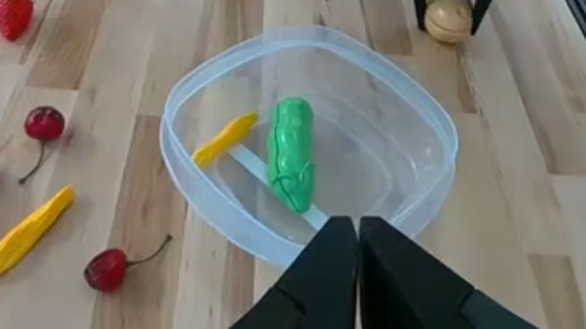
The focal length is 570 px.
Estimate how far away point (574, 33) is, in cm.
55.3
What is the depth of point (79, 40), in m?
0.445
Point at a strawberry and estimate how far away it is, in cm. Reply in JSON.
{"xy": [9, 2], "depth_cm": 42.1}
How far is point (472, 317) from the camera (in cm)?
6.6
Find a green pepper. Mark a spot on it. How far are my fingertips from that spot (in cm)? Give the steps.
Where the fingertips would meet: pixel (366, 247), depth ≈ 11.0 cm
Green pepper: pixel (293, 114), depth ≈ 39.2 cm
Forward = object depth - fingertip depth = 39.2 - 11.0 = 28.2 cm
Right of the fingertips ≈ -2.5 cm
Down from the fingertips ≈ -4.3 cm
Straight-line distance = sqrt(forward^2 + right^2 + down^2) = sqrt(28.2^2 + (-2.5)^2 + (-4.3)^2) = 28.6 cm
